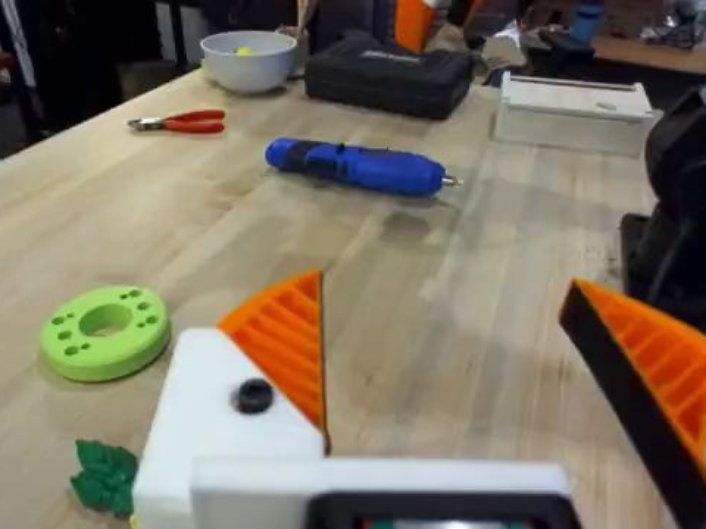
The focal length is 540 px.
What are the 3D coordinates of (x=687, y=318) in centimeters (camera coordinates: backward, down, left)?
(-43.4, 4.2, -25.9)

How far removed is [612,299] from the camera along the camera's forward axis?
0.183m

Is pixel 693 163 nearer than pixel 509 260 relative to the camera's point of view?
Yes

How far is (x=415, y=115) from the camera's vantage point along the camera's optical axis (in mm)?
801

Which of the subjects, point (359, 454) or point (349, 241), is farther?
point (349, 241)

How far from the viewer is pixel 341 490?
0.099 metres

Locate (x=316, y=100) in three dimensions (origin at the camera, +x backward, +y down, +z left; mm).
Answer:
(-851, -260, 58)

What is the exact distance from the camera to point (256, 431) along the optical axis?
0.403 ft

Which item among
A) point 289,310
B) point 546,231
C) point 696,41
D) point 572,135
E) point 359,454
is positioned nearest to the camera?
point 289,310

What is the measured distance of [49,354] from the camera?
354 mm

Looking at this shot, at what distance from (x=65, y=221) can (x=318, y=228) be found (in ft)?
0.843

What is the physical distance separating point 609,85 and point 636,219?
30.3cm

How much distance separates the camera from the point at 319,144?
61.6cm

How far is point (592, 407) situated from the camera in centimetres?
37.3

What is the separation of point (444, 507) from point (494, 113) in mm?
796

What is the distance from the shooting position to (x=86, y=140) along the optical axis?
0.691 meters

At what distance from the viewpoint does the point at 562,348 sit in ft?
1.371

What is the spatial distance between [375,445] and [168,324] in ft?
0.581

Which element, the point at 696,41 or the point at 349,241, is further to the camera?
the point at 696,41

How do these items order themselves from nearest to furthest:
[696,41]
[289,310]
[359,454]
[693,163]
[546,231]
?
[289,310] → [359,454] → [693,163] → [546,231] → [696,41]

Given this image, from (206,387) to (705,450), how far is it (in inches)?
5.11

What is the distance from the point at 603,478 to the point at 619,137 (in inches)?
20.18

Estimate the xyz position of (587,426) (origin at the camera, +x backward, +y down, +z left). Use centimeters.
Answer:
(-36.0, 10.6, -15.3)
